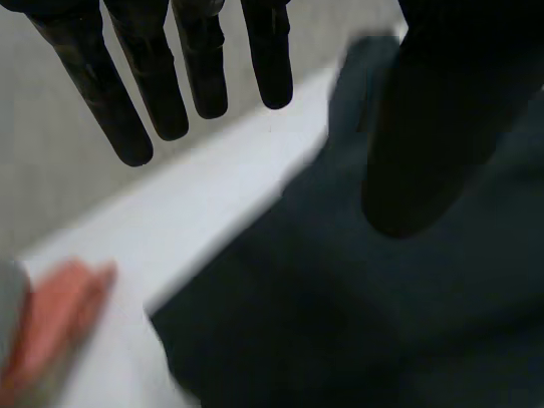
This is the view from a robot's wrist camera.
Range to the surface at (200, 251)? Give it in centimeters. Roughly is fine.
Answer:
39 cm
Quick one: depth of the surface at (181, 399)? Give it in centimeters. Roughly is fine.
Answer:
24 cm
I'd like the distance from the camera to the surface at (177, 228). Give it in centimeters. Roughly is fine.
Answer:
46 cm
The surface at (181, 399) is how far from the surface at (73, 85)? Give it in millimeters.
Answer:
537 mm
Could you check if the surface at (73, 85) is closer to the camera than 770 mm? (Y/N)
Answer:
Y
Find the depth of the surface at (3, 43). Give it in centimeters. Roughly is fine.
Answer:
55 cm
